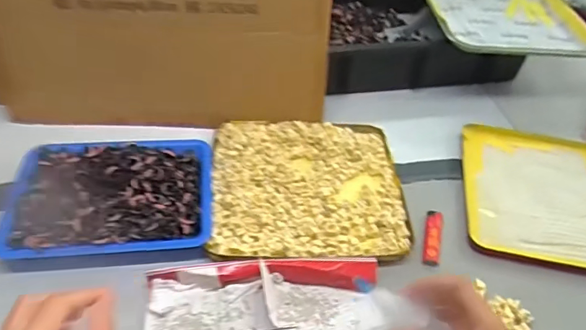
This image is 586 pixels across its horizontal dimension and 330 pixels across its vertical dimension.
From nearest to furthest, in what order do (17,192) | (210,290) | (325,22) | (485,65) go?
1. (210,290)
2. (17,192)
3. (325,22)
4. (485,65)

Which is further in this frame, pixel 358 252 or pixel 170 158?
pixel 170 158

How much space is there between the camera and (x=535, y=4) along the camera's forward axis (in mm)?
800

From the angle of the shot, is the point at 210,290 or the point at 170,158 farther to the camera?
the point at 170,158

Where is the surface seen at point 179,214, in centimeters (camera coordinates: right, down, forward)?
(-12.6, 5.6, 52.4)

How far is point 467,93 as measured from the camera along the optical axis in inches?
31.19

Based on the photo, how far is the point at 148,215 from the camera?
1.679 feet

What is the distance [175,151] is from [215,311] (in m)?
0.221

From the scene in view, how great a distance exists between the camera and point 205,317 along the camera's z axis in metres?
0.456

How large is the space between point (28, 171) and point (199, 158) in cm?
19.1

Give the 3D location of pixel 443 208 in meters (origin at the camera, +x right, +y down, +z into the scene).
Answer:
(0.188, 0.055, 0.570)

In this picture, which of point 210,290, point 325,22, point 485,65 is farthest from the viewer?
point 485,65

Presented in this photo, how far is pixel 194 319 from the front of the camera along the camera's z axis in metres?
0.454

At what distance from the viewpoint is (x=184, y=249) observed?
19.64 inches

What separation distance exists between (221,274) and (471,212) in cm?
32.1

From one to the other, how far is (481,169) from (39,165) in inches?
21.89

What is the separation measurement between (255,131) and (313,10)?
17.1 centimetres

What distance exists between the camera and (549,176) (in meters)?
0.615

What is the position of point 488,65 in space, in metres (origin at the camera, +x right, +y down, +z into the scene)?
(0.329, -0.165, 0.780)

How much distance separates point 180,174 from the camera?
1.865 feet

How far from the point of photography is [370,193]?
1.898 ft

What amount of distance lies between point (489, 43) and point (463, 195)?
0.886ft
